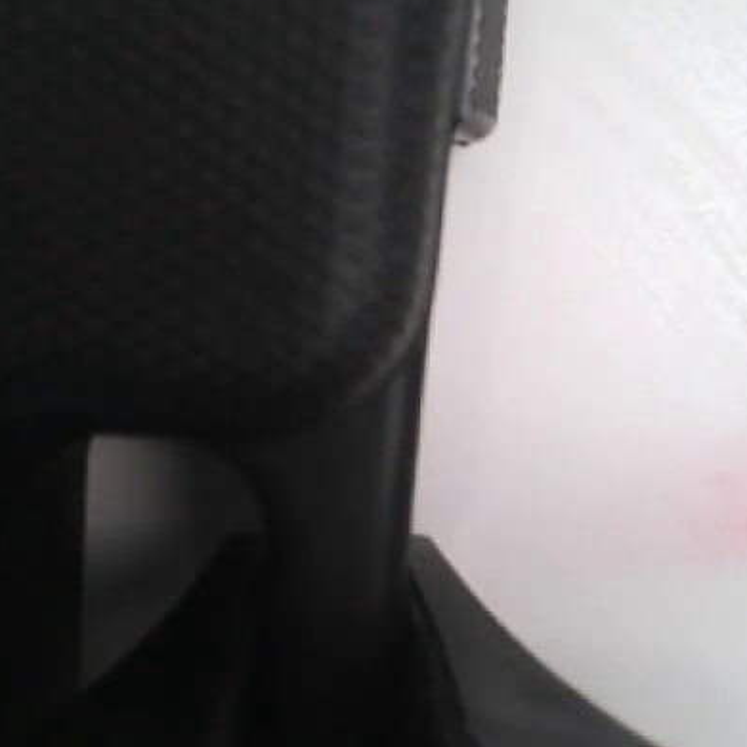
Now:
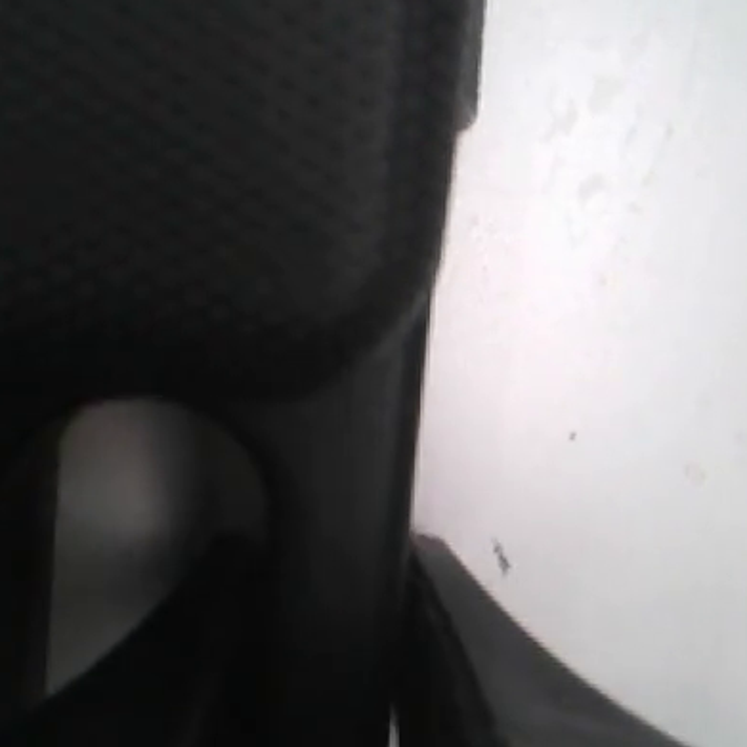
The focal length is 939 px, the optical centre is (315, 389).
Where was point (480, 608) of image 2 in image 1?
on the gripper
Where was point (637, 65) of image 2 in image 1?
out of view
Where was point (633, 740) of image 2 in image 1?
on the gripper
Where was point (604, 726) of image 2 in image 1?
on the gripper
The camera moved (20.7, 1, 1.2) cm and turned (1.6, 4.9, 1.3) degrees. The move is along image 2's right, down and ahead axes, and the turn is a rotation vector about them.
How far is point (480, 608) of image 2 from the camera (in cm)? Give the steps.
Same point in image 1: it moves with the camera, so can't triangulate
Depth ≈ 9.6 cm
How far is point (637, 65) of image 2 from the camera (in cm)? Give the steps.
Same point in image 1: out of view, so can't triangulate
Depth ≈ 12.2 cm
